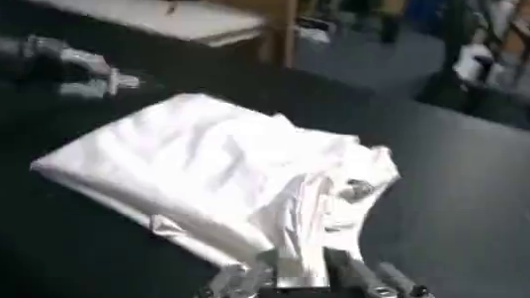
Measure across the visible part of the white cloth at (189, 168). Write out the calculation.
Real size ~ 29.6 cm
Endpoints: (87, 134), (360, 225)
Size in the image = sqrt((360 - 87)**2 + (225 - 134)**2) = 288 px
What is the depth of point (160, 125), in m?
0.37
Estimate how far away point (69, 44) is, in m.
0.69
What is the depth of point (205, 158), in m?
0.32
